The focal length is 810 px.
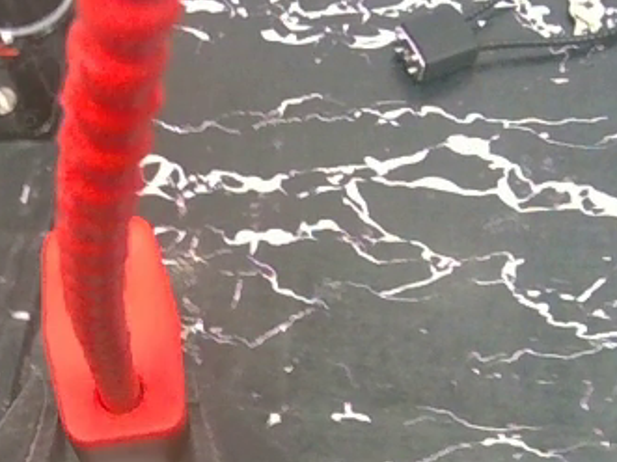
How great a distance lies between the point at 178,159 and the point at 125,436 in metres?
0.352

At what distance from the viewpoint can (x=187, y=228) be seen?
430mm

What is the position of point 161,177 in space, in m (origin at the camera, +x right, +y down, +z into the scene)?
(-0.083, -0.030, 0.448)

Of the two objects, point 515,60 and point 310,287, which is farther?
point 515,60

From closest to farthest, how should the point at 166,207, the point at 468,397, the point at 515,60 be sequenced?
the point at 468,397 → the point at 166,207 → the point at 515,60

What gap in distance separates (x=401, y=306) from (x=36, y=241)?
198 millimetres

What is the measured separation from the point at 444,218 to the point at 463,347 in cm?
6.9

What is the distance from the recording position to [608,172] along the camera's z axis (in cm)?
44.0

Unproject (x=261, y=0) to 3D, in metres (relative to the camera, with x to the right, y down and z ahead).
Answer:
(-0.031, -0.141, 0.511)

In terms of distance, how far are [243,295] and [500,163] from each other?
5.86 inches

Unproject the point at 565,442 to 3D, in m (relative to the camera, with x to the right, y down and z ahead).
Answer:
(0.108, 0.092, 0.372)

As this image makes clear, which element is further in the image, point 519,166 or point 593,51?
point 593,51

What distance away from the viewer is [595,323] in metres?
0.400

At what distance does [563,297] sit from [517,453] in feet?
0.263

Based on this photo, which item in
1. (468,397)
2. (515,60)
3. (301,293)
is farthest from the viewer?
(515,60)

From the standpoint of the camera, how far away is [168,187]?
444 millimetres

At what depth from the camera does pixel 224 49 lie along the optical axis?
19.38 inches

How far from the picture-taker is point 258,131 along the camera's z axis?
1.512 ft

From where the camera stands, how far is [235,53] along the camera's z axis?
0.490 m

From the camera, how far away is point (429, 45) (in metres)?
0.470

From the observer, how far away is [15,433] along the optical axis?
10.5 cm

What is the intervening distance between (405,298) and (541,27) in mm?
185
